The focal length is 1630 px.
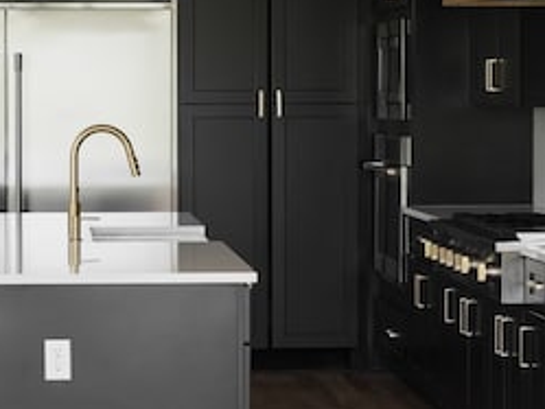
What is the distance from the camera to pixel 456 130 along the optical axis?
6.81m

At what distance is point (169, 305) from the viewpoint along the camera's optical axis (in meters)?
4.35

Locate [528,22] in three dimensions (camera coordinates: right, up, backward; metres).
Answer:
(0.99, 0.71, -6.42)

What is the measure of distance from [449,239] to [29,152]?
7.18ft

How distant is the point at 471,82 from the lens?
6723mm

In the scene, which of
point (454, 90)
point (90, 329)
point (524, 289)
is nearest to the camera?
point (90, 329)

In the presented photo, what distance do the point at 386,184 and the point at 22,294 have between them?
10.1 feet

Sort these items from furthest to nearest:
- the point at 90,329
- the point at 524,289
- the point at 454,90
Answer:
the point at 454,90 → the point at 524,289 → the point at 90,329

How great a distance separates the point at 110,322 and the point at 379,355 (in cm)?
327

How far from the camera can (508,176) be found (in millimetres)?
6871

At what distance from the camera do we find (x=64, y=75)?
728 centimetres

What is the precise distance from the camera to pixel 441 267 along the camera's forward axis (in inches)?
241

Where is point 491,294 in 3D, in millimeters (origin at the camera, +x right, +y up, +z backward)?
(708, -290, -5397)

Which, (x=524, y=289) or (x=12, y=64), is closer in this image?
(x=524, y=289)

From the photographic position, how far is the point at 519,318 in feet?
17.0

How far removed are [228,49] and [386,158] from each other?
896 millimetres

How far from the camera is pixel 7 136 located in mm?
7257

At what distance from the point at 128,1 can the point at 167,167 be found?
2.54ft

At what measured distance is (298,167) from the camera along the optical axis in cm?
753

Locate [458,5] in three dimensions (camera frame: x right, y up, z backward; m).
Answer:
(0.71, 0.77, -6.34)

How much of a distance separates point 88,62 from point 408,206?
1.59 metres

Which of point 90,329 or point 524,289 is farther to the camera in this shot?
point 524,289

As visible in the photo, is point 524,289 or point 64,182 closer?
point 524,289
